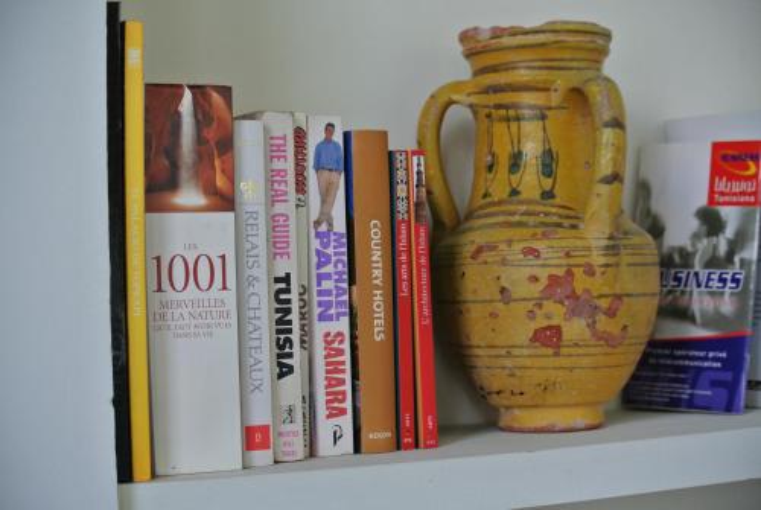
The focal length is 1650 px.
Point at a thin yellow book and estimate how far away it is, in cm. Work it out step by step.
Location: (137, 255)
Endpoints: (133, 22), (137, 478)
Size in the image = sqrt((137 - 133)**2 + (478 - 22)**2) = 456 px
Real size ~ 24.2 cm
Depth = focal length * real size / size in the image = 1650 * 24.2 / 456 = 87.6 cm
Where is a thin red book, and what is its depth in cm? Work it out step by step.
Location: (422, 308)
Endpoints: (416, 149), (428, 445)
Size in the image = sqrt((428 - 416)**2 + (445 - 149)**2) = 296 px
Real size ~ 17.2 cm
Depth = focal length * real size / size in the image = 1650 * 17.2 / 296 = 95.9 cm
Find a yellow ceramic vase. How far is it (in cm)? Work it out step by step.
Location: (541, 229)
Endpoints: (525, 28), (556, 430)
Size in the image = sqrt((556 - 525)**2 + (430 - 28)**2) = 403 px
Real size ~ 24.5 cm
Depth = focal length * real size / size in the image = 1650 * 24.5 / 403 = 100.3 cm
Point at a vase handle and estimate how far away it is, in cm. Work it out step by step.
Location: (606, 156)
Endpoints: (606, 76), (606, 235)
Size in the image = 235 - 76 = 159 px
Real size ~ 9.6 cm
Depth = focal length * real size / size in the image = 1650 * 9.6 / 159 = 99.6 cm
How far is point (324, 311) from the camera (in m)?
0.934
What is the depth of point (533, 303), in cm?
97.8
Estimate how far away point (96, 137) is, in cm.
85.0
